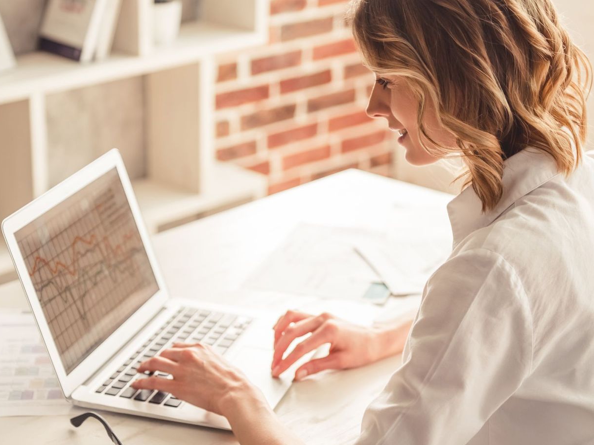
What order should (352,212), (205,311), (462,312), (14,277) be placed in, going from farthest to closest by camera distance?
(14,277)
(352,212)
(205,311)
(462,312)

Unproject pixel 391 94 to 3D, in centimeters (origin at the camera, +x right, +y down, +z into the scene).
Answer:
(12, -16, 113)

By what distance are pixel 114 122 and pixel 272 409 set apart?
1703 mm

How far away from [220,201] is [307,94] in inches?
30.9

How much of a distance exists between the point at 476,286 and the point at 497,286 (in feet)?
0.07

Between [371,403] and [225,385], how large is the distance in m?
0.24

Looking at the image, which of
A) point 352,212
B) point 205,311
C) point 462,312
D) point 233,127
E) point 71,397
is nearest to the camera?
point 462,312

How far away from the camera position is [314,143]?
3.44 metres

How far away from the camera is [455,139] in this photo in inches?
41.6

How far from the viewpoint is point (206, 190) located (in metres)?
2.72

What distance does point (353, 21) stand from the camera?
1.08 metres

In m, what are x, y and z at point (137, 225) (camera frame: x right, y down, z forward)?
(-0.26, 0.00, 1.47)

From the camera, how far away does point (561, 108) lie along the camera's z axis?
1125 mm

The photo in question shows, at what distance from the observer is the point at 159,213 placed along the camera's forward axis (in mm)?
2579

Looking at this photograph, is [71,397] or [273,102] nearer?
[71,397]

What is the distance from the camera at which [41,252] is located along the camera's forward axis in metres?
1.23

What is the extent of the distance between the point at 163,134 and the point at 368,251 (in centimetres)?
121

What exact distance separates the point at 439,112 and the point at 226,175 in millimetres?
1940

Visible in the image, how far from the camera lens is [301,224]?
6.20 ft

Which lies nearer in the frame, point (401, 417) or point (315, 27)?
point (401, 417)

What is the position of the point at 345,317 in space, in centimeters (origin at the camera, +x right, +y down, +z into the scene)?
(8, 16, 153)

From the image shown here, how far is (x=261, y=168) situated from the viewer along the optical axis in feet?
10.8
